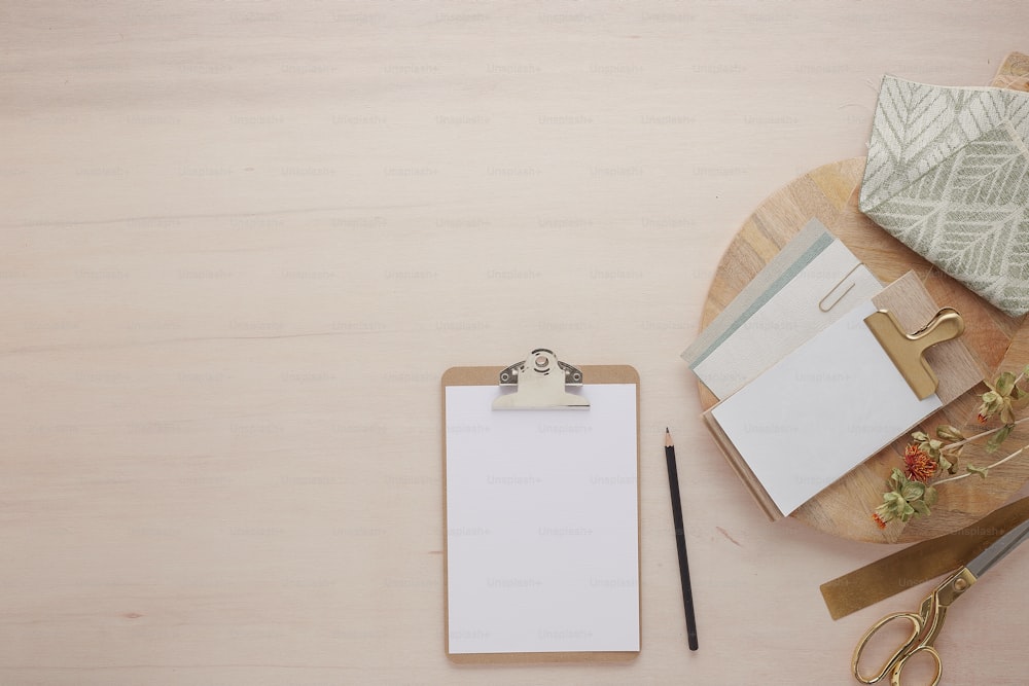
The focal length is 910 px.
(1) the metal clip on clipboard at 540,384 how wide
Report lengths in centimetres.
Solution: Maybe 6.4 cm.
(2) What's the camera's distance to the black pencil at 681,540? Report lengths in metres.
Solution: I'd say 0.717 m.
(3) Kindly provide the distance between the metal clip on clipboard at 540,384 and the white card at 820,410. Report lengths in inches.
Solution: My estimate is 8.4 in.
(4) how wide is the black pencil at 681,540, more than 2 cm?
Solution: no
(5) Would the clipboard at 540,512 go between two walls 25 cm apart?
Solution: yes
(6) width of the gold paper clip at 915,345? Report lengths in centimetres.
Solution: About 7.0 cm.
